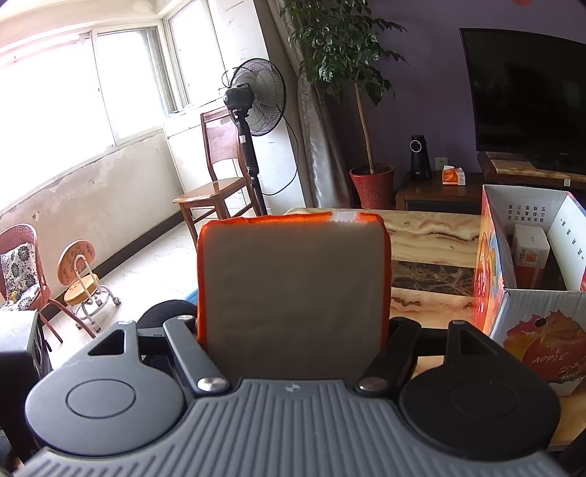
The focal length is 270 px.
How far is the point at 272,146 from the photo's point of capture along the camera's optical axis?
1.563 meters

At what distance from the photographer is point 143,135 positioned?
7.303 ft

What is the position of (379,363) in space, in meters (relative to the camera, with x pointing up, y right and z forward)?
(-0.033, 0.023, 0.065)

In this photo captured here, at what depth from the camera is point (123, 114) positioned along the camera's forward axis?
2.033 meters

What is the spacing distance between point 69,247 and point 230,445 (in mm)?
1655

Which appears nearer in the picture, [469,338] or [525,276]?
[469,338]

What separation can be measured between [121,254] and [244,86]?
1.854m

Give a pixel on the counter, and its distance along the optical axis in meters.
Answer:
[432,228], 0.740 meters

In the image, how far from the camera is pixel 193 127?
82.55 inches

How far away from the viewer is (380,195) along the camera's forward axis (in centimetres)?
141.9

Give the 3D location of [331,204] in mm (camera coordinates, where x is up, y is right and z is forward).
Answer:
(212, 223, 1636)

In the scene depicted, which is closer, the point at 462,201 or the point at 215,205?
the point at 462,201

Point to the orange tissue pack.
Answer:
[293, 294]

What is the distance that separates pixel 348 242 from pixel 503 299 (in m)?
0.248

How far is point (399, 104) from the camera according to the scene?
1435 millimetres

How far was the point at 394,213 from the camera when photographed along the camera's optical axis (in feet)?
2.889

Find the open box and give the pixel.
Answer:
(531, 305)

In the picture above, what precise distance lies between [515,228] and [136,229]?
106.27 inches

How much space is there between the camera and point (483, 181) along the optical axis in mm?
1226
